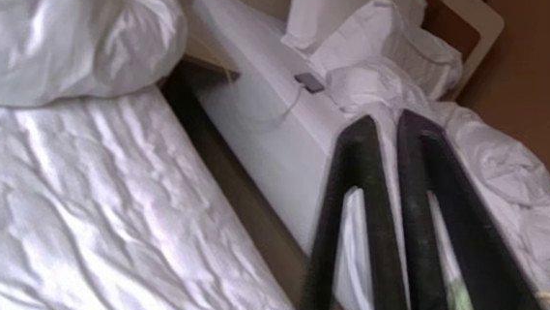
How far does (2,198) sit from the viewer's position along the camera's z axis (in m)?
0.731

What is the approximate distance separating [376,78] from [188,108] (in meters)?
0.602

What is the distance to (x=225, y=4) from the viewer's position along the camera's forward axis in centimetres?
201.6

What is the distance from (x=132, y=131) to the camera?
1.022 m

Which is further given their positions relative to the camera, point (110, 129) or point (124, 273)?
point (110, 129)

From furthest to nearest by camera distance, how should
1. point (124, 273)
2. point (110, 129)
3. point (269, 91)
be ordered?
point (269, 91)
point (110, 129)
point (124, 273)

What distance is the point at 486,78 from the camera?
2.866 m

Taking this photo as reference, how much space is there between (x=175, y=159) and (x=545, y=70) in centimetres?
219.5

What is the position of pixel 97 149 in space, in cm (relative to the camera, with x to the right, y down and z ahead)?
(-25.2, -0.8, 91.3)

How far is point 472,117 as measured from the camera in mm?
1989

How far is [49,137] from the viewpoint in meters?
0.871

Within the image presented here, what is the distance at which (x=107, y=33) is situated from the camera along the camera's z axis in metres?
0.978

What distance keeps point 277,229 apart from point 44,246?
1.045 meters

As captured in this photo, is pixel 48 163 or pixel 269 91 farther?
pixel 269 91

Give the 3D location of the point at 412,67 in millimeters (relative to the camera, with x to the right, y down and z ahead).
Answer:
(483, -309, 2173)

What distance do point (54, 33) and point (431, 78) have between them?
168.9cm

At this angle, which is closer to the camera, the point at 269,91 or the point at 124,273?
the point at 124,273

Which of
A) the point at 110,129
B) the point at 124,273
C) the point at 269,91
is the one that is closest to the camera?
the point at 124,273

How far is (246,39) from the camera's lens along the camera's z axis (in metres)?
1.888

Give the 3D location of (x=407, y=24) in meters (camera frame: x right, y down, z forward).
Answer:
(0.472, -0.466, 2.204)

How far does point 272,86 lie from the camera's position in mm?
1749

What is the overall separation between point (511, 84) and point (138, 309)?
247.0 cm

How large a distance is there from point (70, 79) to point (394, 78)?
1095 millimetres
